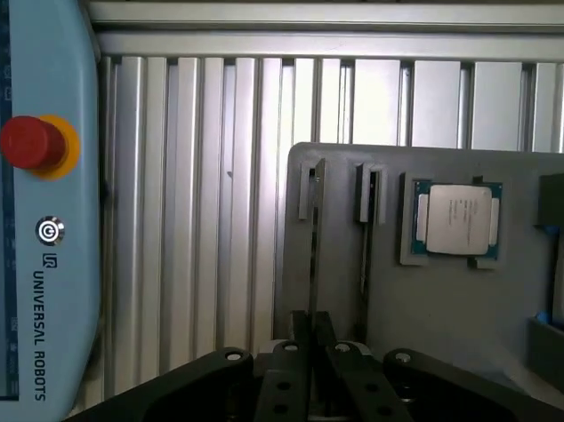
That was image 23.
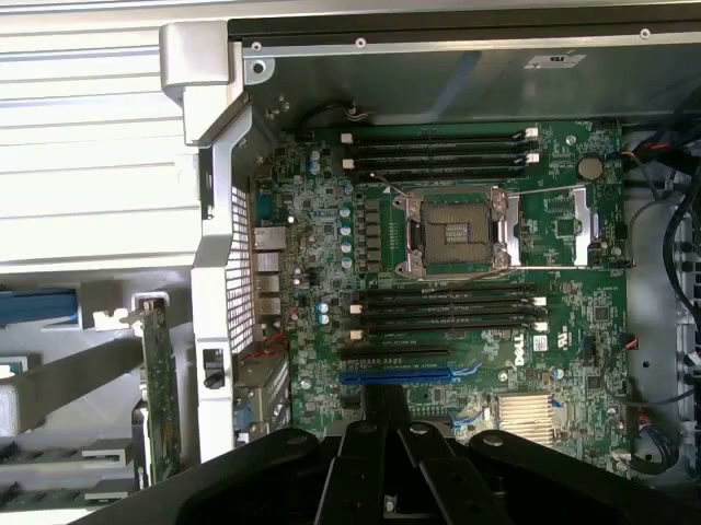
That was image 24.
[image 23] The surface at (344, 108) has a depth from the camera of 23.9 cm.
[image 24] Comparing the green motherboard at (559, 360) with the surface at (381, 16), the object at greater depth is the green motherboard at (559, 360).
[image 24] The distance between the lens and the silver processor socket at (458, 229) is 35.5 cm.
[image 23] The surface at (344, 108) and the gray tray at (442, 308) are 14.8 cm apart.
